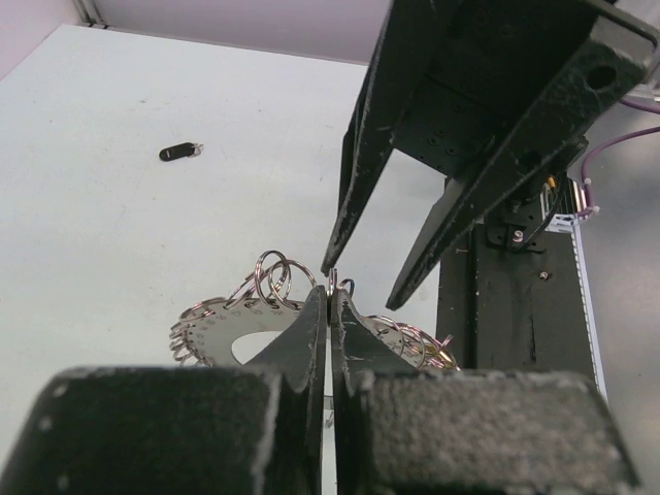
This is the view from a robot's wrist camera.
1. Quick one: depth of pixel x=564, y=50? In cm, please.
12.6
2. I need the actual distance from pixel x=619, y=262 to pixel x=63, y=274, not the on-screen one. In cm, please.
64.9
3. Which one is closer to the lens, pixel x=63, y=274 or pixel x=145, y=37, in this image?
pixel x=63, y=274
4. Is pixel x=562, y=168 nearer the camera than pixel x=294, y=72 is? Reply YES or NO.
YES
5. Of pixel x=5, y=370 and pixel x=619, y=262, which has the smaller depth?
pixel x=5, y=370
